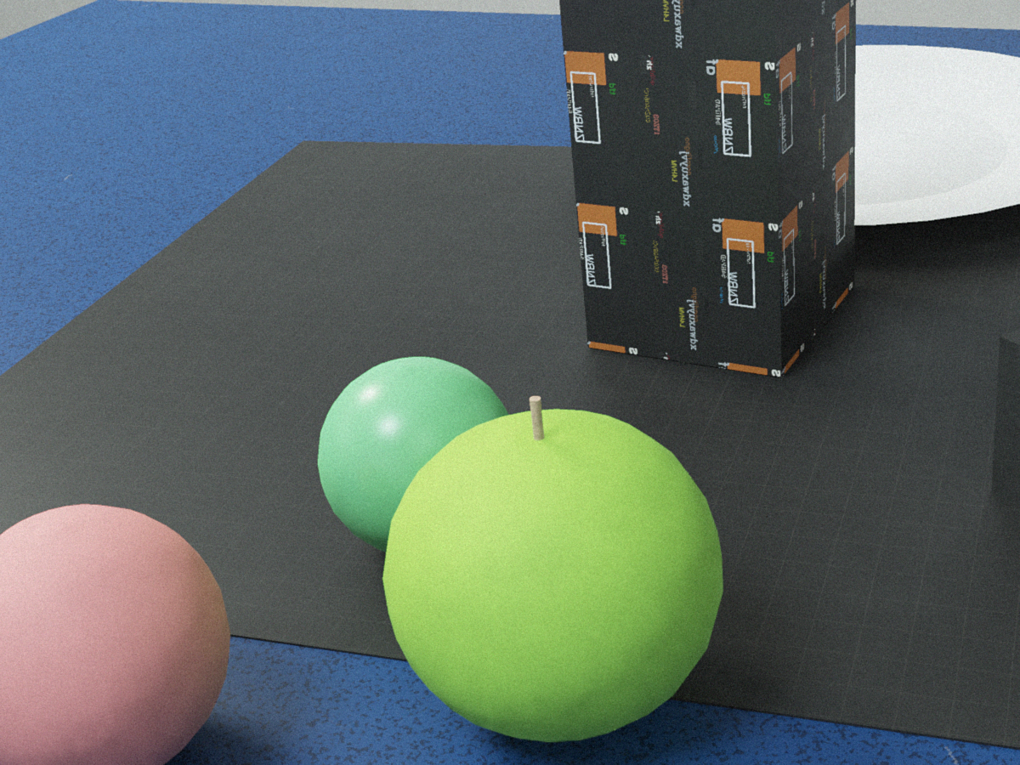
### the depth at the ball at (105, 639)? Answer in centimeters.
~33.9 cm

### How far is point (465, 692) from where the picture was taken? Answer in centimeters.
~34.5 cm

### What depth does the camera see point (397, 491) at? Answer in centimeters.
~41.4 cm

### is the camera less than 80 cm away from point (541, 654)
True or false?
true

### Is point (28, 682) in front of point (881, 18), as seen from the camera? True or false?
true

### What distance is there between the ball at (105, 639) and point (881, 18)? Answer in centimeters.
~300.4 cm

